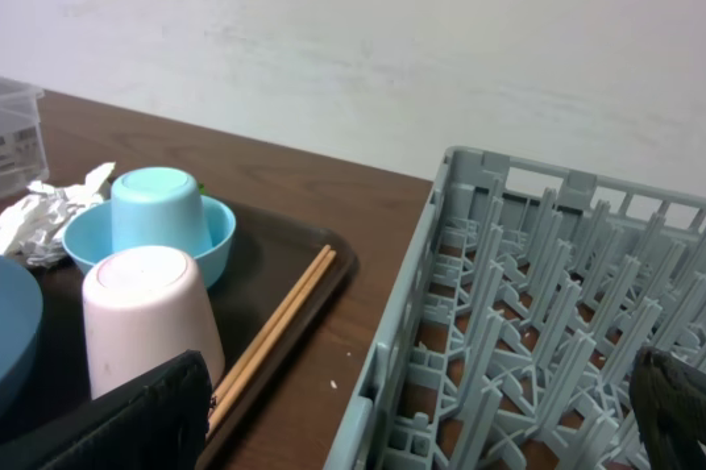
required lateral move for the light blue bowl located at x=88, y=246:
Left
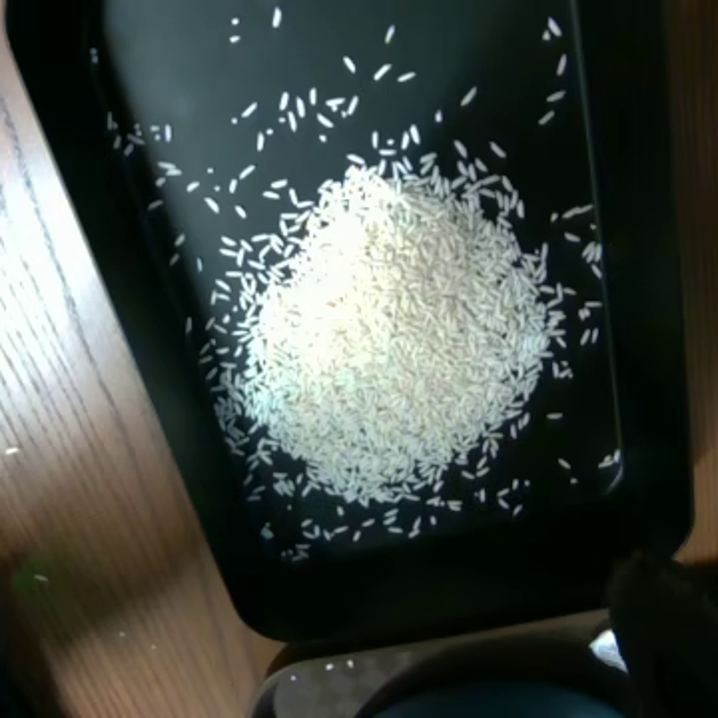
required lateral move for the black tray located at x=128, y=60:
Left
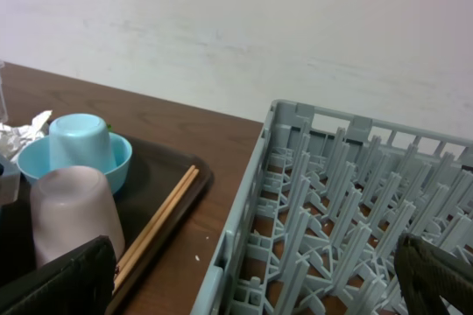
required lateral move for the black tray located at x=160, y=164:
Left
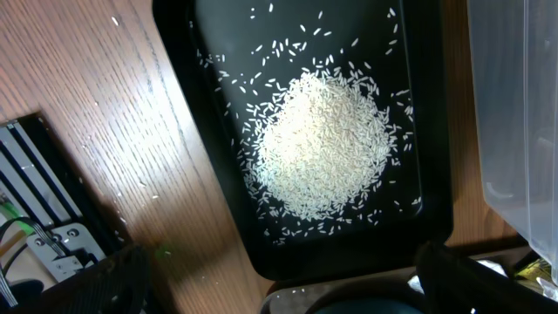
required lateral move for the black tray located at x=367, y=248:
Right
